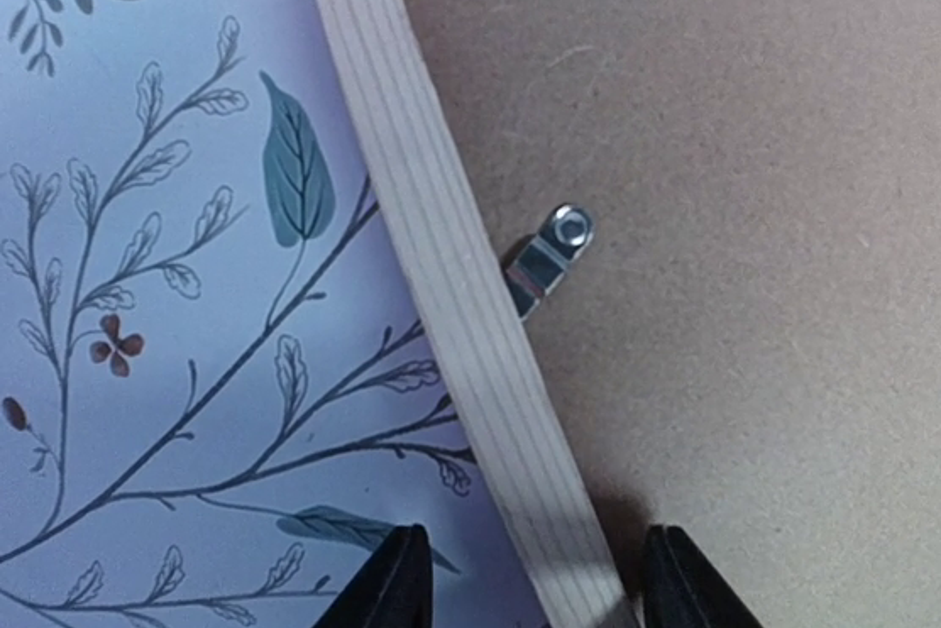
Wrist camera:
[INFO] tool-frame up/down offset to the small metal clip: up 0.04 metres
